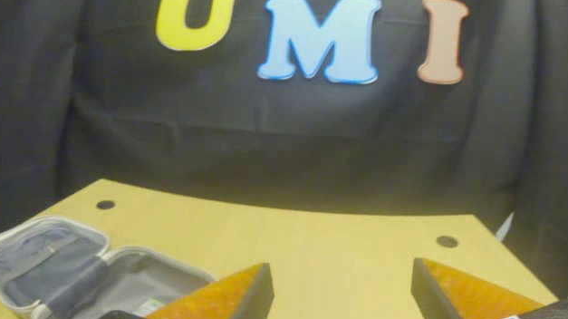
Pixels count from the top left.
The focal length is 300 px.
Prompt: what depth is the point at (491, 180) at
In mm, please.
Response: about 743 mm

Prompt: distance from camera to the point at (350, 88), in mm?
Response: about 776 mm

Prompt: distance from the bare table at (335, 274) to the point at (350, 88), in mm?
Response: about 565 mm

